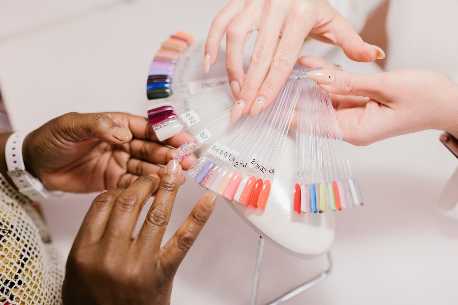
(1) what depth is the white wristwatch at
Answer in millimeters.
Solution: Depth: 270 millimetres.
